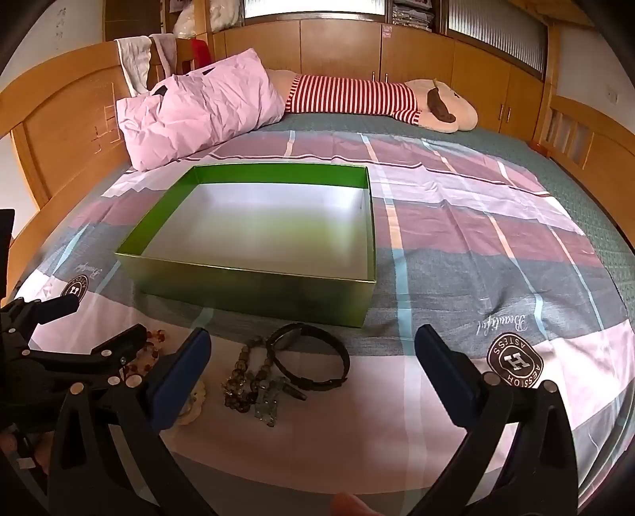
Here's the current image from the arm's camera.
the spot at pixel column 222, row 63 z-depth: 59.0 cm
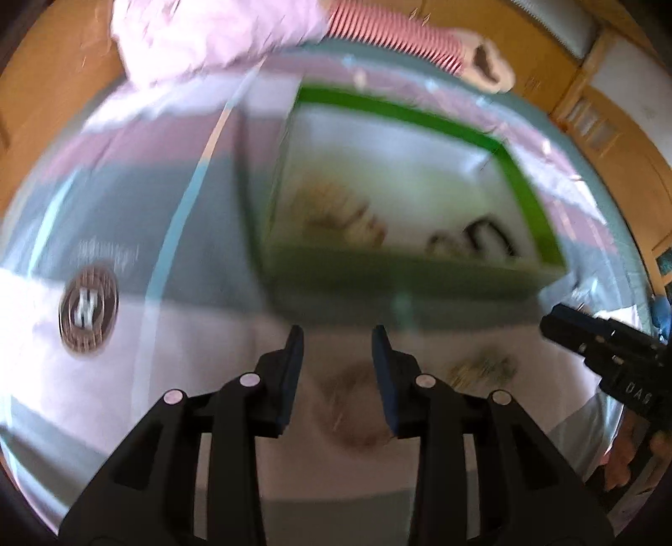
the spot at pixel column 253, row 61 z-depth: 38.4 cm
